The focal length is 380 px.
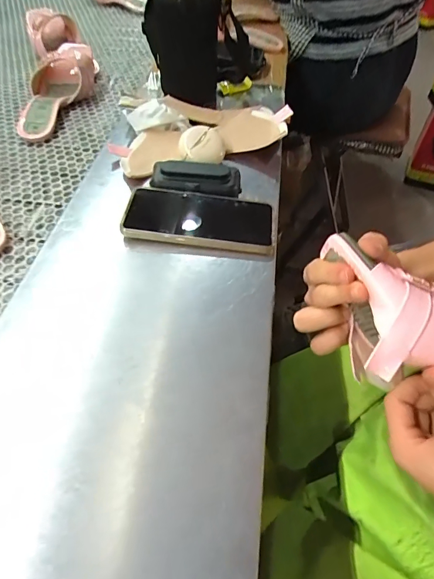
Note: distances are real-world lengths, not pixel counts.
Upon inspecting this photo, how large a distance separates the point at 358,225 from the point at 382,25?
3.806 ft

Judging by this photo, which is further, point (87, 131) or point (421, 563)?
point (87, 131)

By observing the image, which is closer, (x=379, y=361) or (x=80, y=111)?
(x=379, y=361)

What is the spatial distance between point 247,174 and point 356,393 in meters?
0.310

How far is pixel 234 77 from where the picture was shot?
2.189 ft

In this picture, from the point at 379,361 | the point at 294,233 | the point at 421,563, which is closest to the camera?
the point at 379,361

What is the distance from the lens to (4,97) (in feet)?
2.255

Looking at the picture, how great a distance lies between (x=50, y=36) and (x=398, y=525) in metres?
0.933

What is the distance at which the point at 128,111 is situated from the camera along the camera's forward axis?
52.3 centimetres

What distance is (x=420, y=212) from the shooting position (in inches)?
70.55

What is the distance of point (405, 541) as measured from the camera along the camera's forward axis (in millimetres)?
333

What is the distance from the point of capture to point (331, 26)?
0.720m

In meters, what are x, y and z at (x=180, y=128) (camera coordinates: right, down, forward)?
(-0.051, -0.229, 0.541)

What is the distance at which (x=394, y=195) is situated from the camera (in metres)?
1.829

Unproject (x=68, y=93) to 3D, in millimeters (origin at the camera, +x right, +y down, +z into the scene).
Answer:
(-256, -340, 656)

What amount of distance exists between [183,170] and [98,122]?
250 mm

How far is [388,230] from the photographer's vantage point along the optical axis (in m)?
1.832

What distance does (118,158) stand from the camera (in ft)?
1.635

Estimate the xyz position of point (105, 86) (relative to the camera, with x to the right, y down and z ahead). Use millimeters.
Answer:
(-203, -370, 692)

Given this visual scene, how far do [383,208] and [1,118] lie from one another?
5.477 ft

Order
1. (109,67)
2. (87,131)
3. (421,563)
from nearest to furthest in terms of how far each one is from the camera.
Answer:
(421,563) → (87,131) → (109,67)

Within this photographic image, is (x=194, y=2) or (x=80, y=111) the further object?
(x=80, y=111)

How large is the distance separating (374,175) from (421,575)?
175.9 cm
